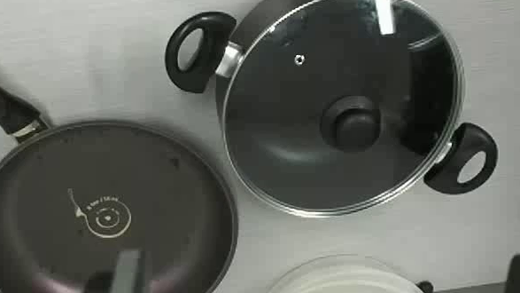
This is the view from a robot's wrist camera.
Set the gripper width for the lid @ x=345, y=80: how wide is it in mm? approx. 240 mm
